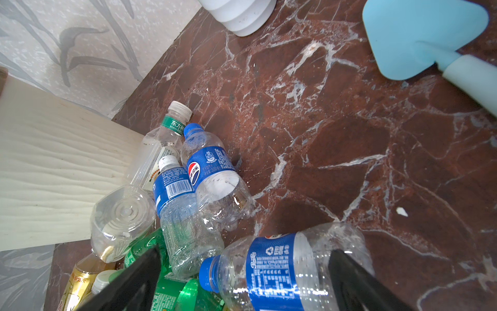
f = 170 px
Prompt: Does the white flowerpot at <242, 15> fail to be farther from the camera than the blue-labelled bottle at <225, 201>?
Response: No.

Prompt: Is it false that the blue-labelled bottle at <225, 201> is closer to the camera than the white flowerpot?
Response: No.

